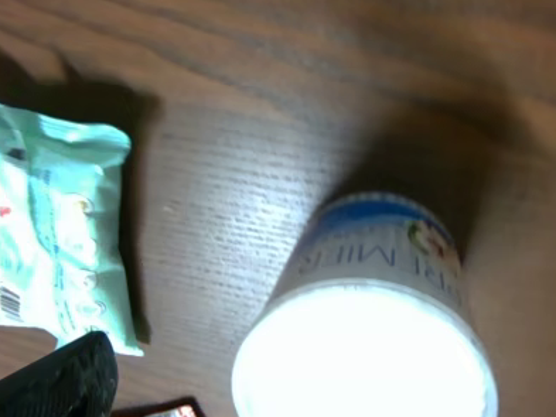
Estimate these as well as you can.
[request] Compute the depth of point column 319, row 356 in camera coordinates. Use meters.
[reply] 0.134 m
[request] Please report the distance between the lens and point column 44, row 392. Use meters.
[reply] 0.079 m
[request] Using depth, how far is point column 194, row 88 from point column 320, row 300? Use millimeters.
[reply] 113 mm
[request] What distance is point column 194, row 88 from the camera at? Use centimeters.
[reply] 19.7 cm
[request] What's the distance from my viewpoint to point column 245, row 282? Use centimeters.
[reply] 23.1 cm
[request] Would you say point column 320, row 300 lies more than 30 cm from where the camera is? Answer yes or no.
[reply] no
